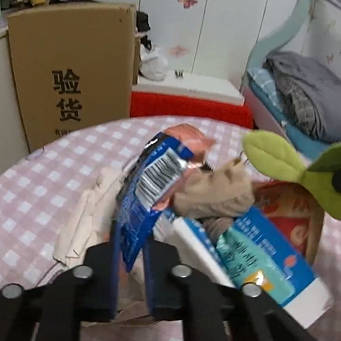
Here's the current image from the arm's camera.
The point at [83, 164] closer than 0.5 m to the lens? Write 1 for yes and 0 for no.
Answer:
1
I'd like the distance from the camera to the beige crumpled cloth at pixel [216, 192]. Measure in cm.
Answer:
about 15.7 cm
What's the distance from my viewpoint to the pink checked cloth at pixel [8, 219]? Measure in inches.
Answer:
about 6.5 in
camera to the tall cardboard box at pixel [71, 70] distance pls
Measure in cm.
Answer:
about 67.9 cm
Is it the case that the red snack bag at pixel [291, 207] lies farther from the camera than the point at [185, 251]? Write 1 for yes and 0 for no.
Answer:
1
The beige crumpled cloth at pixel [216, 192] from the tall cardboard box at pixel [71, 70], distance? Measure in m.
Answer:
about 0.731 m
